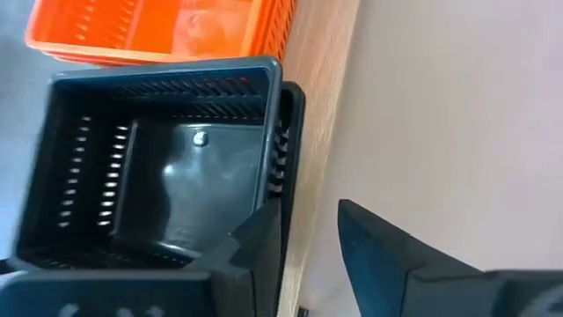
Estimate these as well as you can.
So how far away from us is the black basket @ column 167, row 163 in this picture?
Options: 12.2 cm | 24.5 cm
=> 24.5 cm
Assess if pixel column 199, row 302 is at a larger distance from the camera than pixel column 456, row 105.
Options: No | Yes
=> No
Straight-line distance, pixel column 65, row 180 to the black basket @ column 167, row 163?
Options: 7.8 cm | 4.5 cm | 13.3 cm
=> 7.8 cm
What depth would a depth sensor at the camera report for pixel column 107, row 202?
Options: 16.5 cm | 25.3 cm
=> 25.3 cm
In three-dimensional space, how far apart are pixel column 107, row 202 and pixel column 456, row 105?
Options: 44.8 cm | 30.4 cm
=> 30.4 cm
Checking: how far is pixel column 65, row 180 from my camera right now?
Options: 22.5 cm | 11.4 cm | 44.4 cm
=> 22.5 cm
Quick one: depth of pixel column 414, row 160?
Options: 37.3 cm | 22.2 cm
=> 22.2 cm
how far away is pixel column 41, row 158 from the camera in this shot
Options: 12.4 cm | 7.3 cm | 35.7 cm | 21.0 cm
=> 21.0 cm
